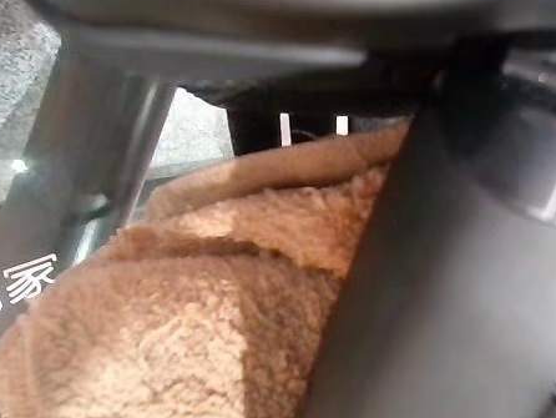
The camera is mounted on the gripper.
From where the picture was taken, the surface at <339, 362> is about 6 centimetres away.
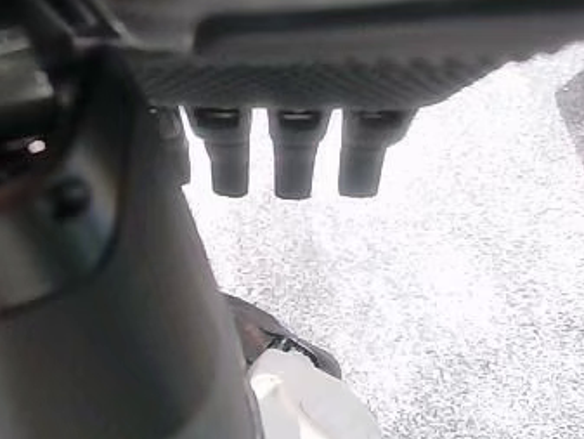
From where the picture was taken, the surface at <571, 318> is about 64 centimetres away.
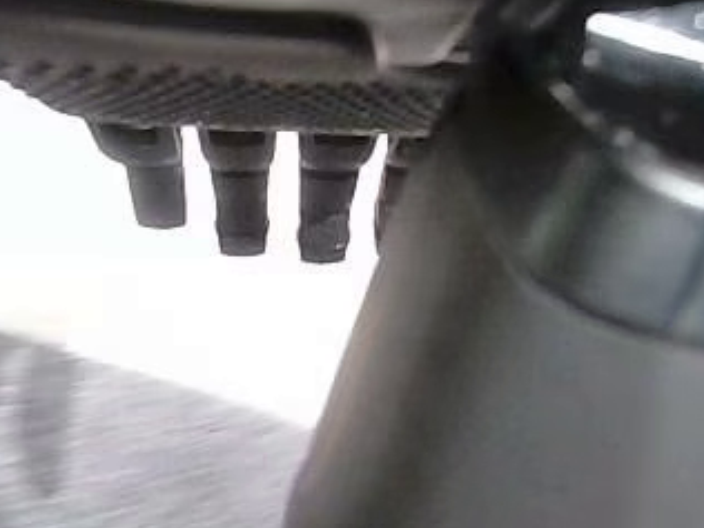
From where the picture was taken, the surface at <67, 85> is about 7 centimetres away.
